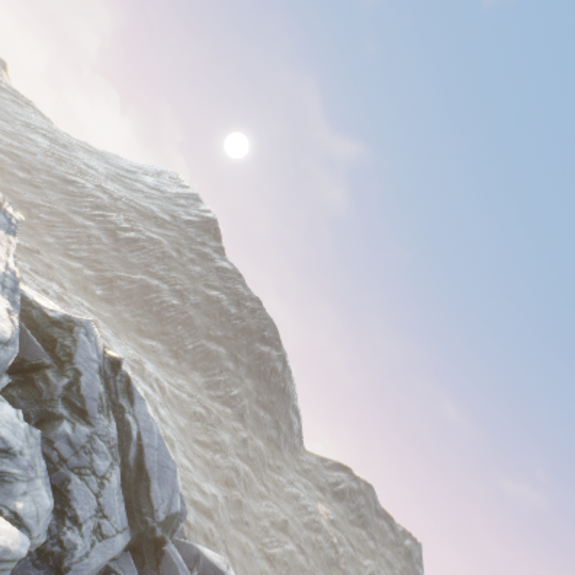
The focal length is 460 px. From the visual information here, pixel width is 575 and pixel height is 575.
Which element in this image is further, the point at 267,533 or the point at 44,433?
the point at 267,533

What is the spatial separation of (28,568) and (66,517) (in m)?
1.99

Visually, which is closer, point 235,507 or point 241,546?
point 241,546

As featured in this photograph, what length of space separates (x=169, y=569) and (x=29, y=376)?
11.8 meters

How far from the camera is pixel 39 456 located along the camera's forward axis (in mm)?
16282

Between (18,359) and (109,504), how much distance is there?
7.65 meters

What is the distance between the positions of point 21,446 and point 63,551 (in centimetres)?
477

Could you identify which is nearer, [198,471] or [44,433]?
[44,433]

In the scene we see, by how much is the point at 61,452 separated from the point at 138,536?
22.3ft

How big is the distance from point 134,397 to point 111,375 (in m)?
1.75

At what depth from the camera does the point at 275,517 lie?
74554mm

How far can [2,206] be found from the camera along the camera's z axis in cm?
1927

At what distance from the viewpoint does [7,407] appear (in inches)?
630

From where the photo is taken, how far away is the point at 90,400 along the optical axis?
70.0ft

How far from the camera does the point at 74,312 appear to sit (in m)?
62.4

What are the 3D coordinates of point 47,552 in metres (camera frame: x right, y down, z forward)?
(-9.01, 9.91, 16.62)

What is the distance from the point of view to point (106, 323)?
251 feet

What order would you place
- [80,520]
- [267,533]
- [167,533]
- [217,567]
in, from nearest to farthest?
[80,520], [167,533], [217,567], [267,533]

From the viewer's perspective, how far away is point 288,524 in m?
76.5

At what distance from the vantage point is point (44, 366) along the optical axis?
2076cm

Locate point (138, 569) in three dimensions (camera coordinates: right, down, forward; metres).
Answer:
(-7.34, 13.82, 21.94)

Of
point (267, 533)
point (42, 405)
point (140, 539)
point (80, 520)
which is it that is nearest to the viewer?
point (80, 520)

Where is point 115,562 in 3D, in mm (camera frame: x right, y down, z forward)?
(-7990, 12705, 20656)
